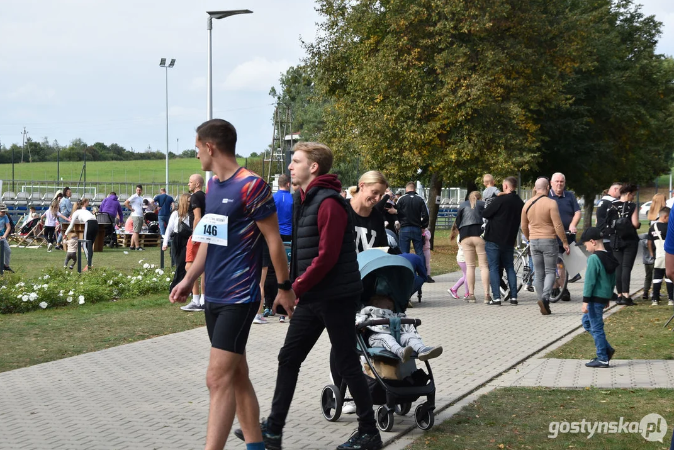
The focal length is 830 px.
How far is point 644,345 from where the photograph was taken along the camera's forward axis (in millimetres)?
9527

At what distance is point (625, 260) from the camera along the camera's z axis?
13.6 meters

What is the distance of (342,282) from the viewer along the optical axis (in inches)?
203

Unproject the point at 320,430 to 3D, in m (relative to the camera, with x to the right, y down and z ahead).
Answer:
(-0.12, 1.44, 5.85)

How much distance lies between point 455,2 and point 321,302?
2366 centimetres

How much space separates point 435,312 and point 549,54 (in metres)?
18.6

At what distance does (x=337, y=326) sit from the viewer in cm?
520

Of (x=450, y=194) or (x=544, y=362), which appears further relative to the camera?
(x=450, y=194)

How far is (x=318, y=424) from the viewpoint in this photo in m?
6.03

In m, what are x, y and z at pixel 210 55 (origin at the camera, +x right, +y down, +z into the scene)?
(-3.53, -4.74, 23.21)

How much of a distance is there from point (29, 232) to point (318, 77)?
12383 mm

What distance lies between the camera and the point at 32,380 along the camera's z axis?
24.9 feet

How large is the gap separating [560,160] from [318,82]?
10295 millimetres

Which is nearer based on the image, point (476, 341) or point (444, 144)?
point (476, 341)

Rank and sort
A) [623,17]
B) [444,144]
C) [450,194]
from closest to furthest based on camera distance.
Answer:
[444,144] < [623,17] < [450,194]

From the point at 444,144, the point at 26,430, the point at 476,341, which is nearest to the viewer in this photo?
the point at 26,430

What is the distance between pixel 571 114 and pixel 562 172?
7.75 ft

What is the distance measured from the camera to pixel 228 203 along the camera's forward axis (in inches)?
178

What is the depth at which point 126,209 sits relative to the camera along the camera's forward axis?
153 ft

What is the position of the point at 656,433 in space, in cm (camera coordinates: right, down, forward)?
(216, 140, 562)

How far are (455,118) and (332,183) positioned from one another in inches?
911

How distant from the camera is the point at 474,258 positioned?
1437 centimetres
